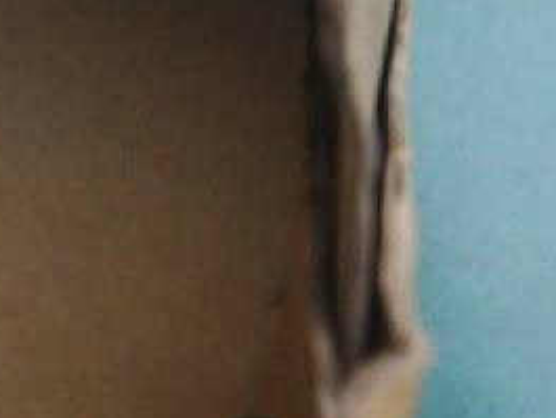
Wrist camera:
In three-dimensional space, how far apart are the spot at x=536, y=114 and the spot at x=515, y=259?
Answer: 3.3 cm
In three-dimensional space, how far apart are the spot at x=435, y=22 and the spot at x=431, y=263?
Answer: 5.6 cm
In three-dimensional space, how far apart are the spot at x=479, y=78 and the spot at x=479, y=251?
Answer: 3.9 cm
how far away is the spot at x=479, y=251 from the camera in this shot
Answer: 22.8 cm
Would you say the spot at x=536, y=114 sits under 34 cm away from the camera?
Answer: yes
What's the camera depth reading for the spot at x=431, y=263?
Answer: 22.9 cm
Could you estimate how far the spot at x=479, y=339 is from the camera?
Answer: 22.6 cm
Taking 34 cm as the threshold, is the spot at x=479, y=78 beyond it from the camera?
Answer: no
